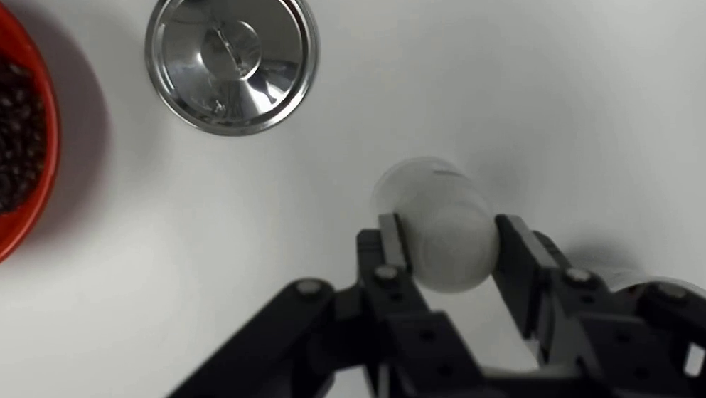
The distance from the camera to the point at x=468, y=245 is 15.7 centimeters.
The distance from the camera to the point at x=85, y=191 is 31.2 centimeters.
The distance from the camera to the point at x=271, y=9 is 29.9 centimeters.
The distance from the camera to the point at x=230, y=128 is 30.5 centimeters.
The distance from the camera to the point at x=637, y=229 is 31.4 centimeters.
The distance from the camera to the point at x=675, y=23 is 30.1 centimeters.
